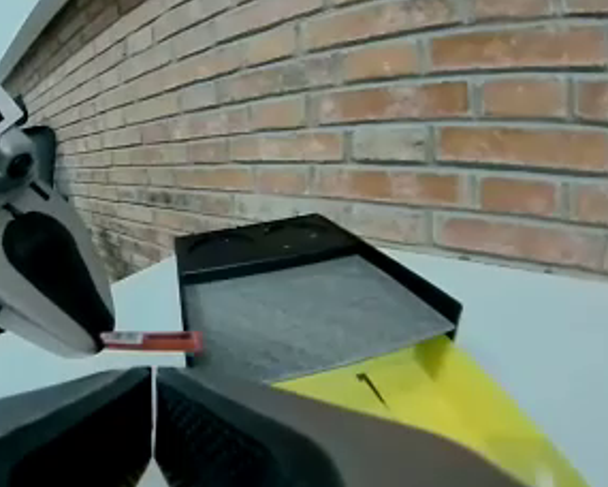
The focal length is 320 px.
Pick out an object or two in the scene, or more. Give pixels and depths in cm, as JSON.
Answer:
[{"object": "box", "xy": [308, 287], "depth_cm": 31.2}, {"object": "pen", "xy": [148, 342], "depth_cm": 15.6}]

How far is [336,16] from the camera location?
1.413 feet

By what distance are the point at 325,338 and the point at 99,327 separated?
15.8 cm

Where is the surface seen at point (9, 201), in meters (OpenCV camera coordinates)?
(-0.162, -0.020, 0.129)

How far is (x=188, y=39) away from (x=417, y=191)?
0.508 m

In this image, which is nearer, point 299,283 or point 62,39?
point 299,283

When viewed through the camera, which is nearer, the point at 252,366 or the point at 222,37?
the point at 252,366

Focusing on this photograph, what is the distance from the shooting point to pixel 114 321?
17.5 centimetres

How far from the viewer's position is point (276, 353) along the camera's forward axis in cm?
23.0

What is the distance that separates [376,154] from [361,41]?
0.534 feet

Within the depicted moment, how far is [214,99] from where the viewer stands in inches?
22.95

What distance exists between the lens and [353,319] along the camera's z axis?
268 mm

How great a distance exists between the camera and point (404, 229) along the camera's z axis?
51.7 centimetres

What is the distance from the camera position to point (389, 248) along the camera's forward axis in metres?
0.539

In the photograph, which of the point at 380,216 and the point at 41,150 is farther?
the point at 41,150

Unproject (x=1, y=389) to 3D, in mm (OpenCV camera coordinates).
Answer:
(-278, 163, 213)

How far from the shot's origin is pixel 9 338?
0.281m

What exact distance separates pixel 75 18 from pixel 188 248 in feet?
3.073
